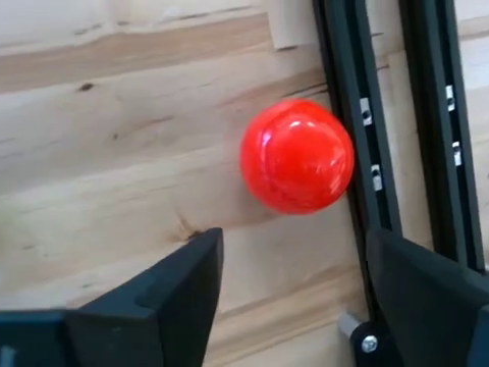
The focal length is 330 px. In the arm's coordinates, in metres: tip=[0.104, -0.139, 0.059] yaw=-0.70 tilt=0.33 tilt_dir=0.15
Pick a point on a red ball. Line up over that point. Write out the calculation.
Red ball: at (296, 163)
Spot straight below the gripper: (254, 204)
Gap right in the image: about 0.013 m
Gap up in the image: about 0.024 m
Image right, in the arm's axes = (cos(yaw), sin(yaw)) = (cos(-0.70), sin(-0.70)) = (0.765, -0.644)
Image up, in the arm's axes = (-sin(yaw), cos(yaw)) = (0.644, 0.765)
Move = gap right * image right + gap up * image up = 0.013 * (0.765, -0.644) + 0.024 * (0.644, 0.765) = (0.025, 0.010) m
Target = tip + move = (0.104, -0.139) + (0.025, 0.010) = (0.129, -0.129) m
Length of the move = sqrt(0.025^2 + 0.010^2) = 0.027 m
Lined up before the move (within 0.02 m)? 0.027 >= 0.02, so no
